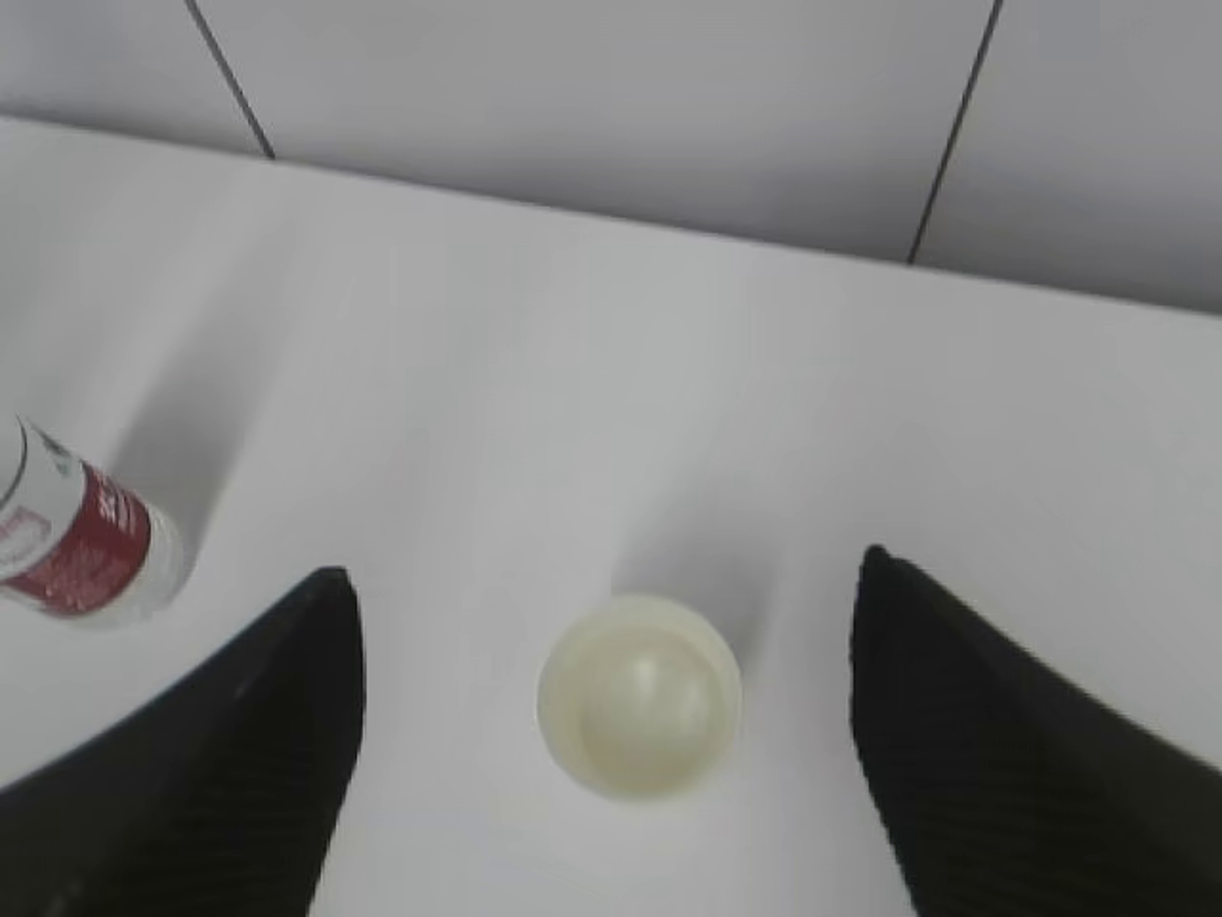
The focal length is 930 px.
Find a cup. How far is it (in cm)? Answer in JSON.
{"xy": [640, 698], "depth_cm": 36.1}
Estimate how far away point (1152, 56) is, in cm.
42.3
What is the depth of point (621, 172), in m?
0.56
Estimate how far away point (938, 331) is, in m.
0.49
